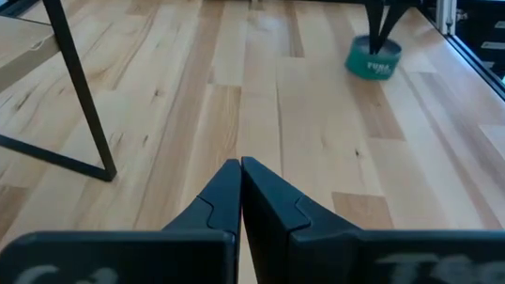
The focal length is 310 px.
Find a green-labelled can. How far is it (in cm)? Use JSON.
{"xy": [373, 67], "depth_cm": 38.8}
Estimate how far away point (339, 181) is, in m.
0.278
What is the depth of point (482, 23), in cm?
56.1
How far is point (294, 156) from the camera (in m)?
0.299
